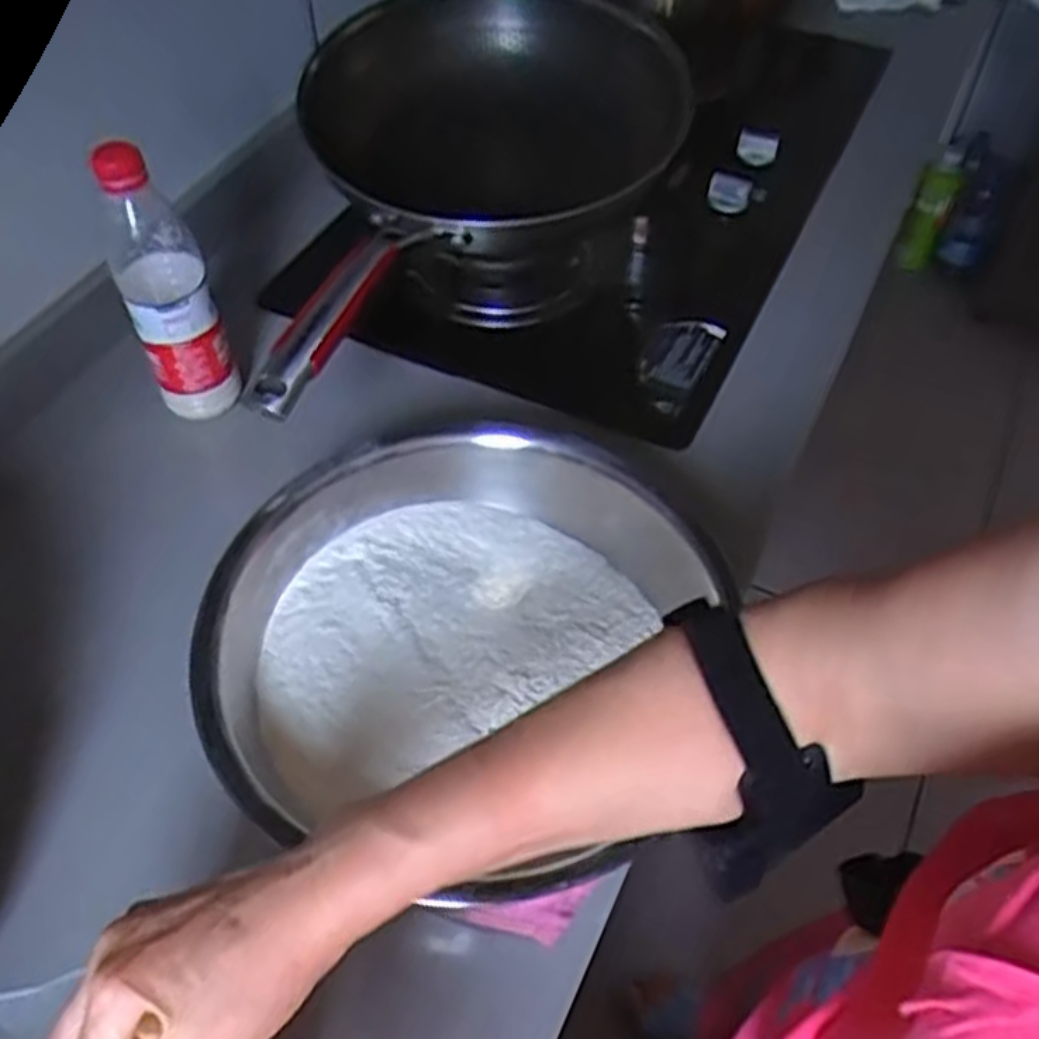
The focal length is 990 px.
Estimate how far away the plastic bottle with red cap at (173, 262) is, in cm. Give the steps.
Opposite edges: (104, 140), (218, 417)
Real span ~ 23.0 cm
Span in pixels = sqrt((218 - 104)**2 + (417 - 140)**2) = 300 px
Depth = focal length * real span / span in pixels = 990 * 23.0 / 300 = 75.9 cm
